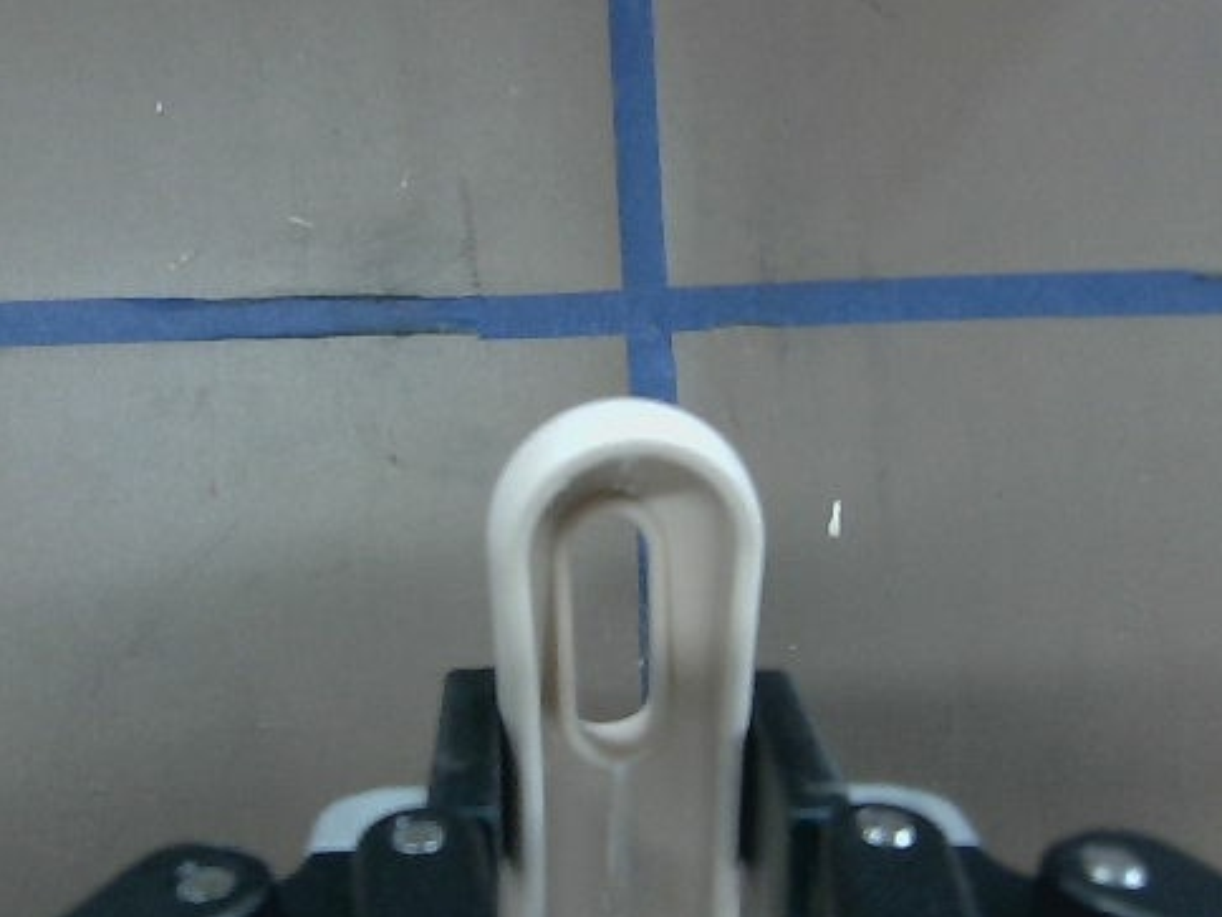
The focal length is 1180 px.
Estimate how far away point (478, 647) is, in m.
0.26
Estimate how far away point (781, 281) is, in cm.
26.1
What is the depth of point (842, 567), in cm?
25.8
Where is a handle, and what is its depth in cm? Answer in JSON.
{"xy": [622, 872], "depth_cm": 16.4}
